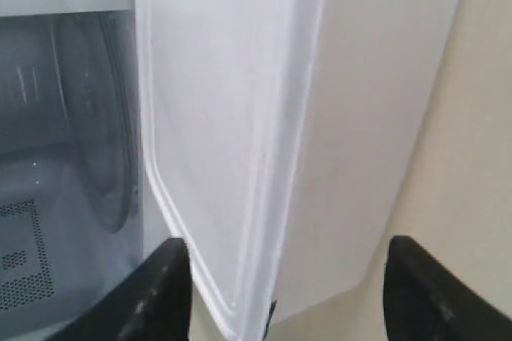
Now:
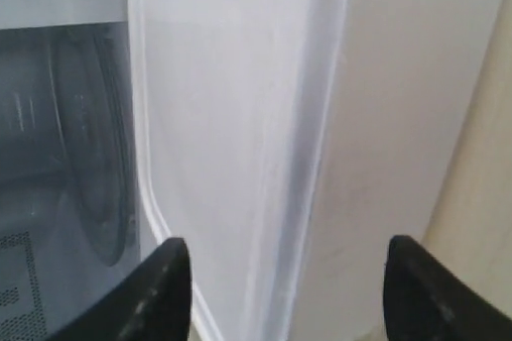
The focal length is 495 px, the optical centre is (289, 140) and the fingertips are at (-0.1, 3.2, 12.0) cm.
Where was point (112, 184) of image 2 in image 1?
[116, 157]
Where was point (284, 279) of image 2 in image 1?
[271, 242]
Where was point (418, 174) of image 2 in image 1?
[386, 155]
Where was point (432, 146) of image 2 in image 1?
[399, 132]
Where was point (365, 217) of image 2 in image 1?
[340, 191]
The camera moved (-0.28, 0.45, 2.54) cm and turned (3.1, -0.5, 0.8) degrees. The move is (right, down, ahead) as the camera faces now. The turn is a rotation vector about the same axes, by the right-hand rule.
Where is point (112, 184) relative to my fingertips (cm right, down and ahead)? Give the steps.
In image 1: (116, 157)
Lens distortion: small
Without the rotation = (116, 157) rotated by (-3.1, 0.5, -0.8) degrees = (121, 186)
Shift in x = 121 - 112 = 9 px, too small to triangulate
Estimated depth: about 35.8 cm
Right of the camera = (x - centre x) * depth / focal length = (112 - 289) * 35.8 / 495 = -12.8 cm
Down from the camera = (y - centre y) * depth / focal length = (184 - 140) * 35.8 / 495 = 3.2 cm
Offset = (right, down, depth) - fingertips = (-12.8, 3.2, 35.8) - (-0.1, 3.2, 12.0) = (-12.7, 0.0, 23.8) cm
Between the fingers? no
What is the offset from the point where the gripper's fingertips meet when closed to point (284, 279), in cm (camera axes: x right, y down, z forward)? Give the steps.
In image 1: (271, 242)
Lens distortion: small
Without the rotation = (271, 242) rotated by (-3.1, 0.5, -0.8) degrees = (277, 270)
Shift in y = 270 - 279 = -9 px, too small to triangulate
Estimated depth: about 13.0 cm
Right of the camera = (x - centre x) * depth / focal length = (284 - 289) * 13.0 / 495 = -0.1 cm
Down from the camera = (y - centre y) * depth / focal length = (279 - 140) * 13.0 / 495 = 3.7 cm
Offset = (right, down, depth) - fingertips = (-0.1, 3.7, 13.0) - (-0.1, 3.2, 12.0) = (0.0, 0.5, 1.0) cm
Between the fingers? maybe
